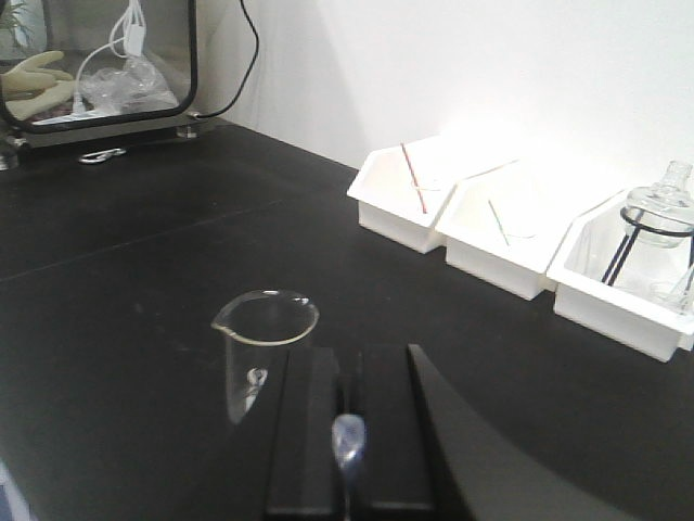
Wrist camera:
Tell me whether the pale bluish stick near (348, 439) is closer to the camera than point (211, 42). Yes.
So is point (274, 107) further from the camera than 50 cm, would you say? Yes.
